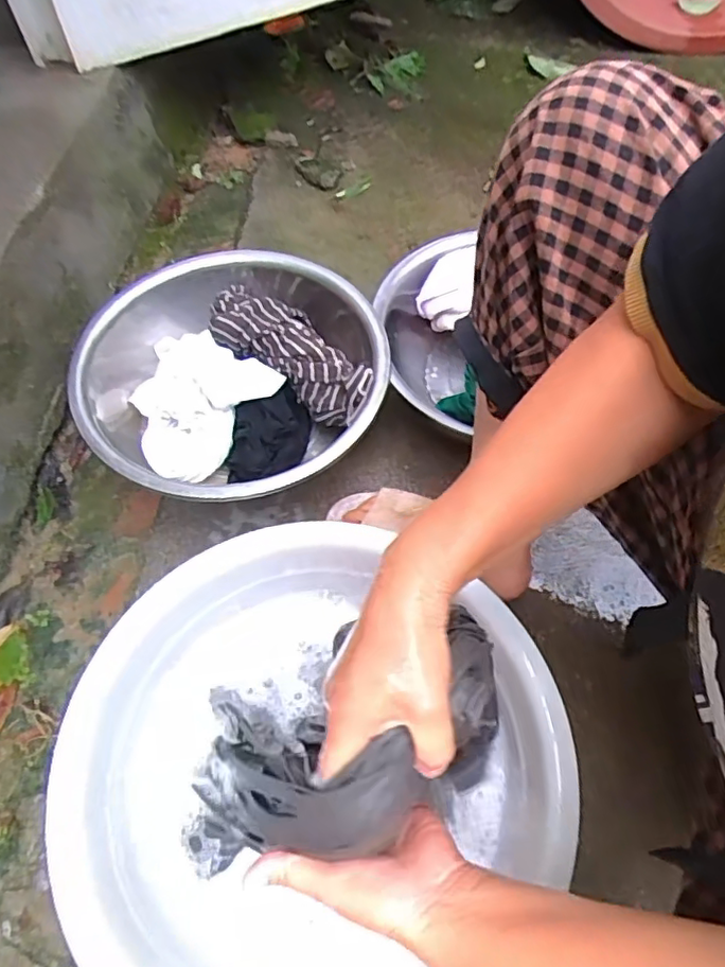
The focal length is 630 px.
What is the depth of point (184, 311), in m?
0.749
